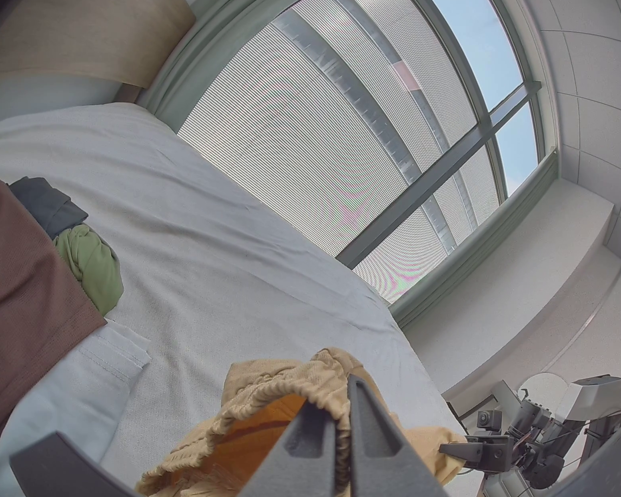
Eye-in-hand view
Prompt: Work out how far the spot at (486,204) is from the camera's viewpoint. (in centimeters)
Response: 156.2

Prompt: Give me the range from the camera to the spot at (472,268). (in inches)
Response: 66.0

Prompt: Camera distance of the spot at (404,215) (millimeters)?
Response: 1388

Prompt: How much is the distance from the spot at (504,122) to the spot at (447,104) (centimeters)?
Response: 56.4

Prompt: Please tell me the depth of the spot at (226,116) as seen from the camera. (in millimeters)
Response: 957

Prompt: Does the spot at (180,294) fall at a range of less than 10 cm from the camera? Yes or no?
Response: no

